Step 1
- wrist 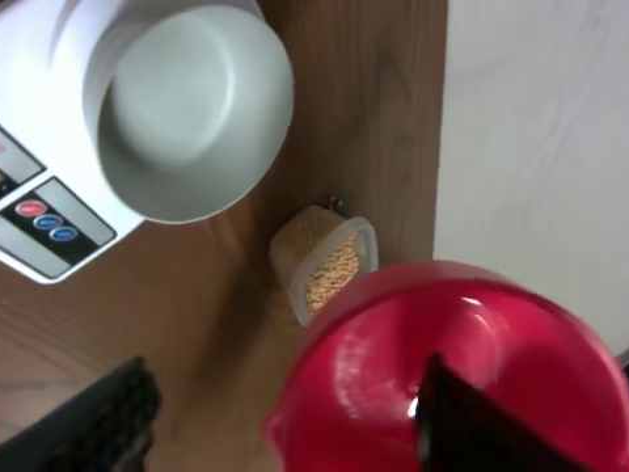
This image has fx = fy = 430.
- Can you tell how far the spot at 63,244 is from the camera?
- 27.2 cm
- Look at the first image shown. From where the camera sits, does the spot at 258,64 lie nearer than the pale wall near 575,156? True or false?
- true
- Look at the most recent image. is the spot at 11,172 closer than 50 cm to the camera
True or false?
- true
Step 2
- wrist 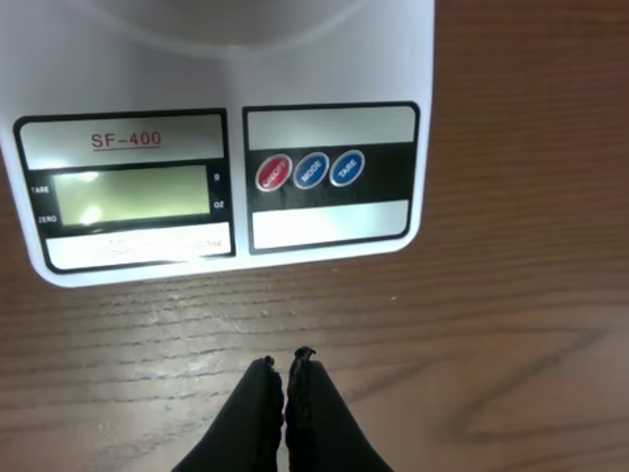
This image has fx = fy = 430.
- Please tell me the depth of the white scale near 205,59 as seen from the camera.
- 13.9 cm
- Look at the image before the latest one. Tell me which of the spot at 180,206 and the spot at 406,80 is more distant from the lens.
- the spot at 406,80
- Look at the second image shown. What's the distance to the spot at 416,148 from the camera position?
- 17.0 cm
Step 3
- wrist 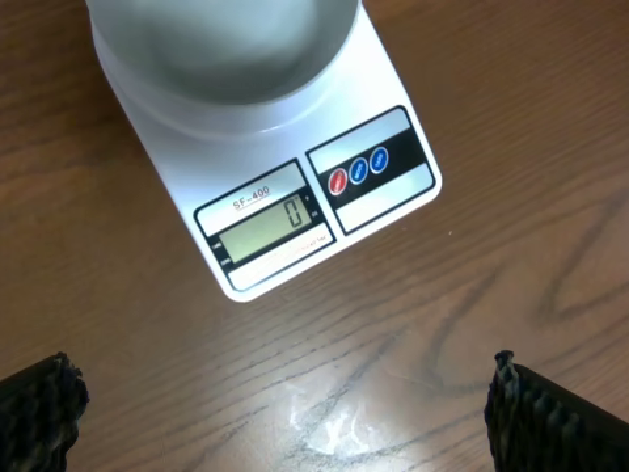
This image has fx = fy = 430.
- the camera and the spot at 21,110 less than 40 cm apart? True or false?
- true
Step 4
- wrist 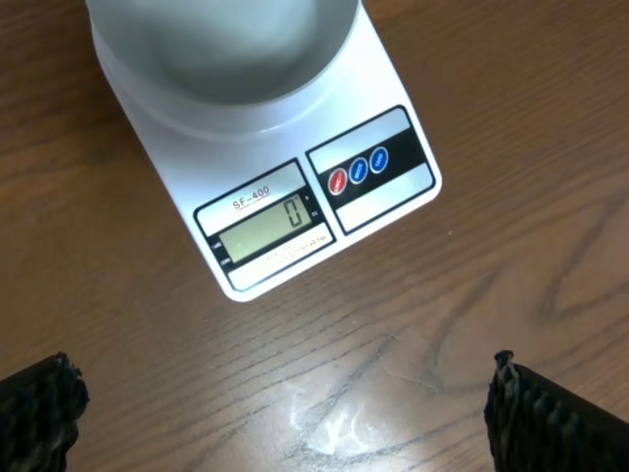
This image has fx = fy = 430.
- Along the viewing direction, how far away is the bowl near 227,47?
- 22.1 cm
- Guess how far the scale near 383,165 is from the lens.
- 26.0 cm
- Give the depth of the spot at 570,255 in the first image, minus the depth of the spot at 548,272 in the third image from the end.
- 37.0 cm
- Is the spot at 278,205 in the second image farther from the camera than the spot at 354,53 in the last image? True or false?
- false
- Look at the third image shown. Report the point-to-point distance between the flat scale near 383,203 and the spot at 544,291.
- 13.6 cm
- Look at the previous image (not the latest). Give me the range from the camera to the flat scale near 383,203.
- 26.2 cm
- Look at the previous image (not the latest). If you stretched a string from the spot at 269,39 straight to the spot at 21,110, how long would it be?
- 15.0 cm
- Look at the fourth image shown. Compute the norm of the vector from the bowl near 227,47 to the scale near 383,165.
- 11.1 cm
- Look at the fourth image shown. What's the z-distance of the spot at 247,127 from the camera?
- 21.8 cm
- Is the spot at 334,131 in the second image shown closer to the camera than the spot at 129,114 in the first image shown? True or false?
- true
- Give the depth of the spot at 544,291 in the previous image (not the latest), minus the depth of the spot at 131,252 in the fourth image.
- 5.3 cm
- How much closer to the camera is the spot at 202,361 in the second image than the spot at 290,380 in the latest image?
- 8.0 cm
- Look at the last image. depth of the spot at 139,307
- 24.9 cm
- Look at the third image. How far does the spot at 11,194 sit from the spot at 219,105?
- 15.2 cm
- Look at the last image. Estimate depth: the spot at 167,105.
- 20.1 cm
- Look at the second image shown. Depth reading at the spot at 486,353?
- 23.0 cm
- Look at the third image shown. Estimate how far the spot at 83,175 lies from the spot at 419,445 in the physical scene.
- 27.2 cm
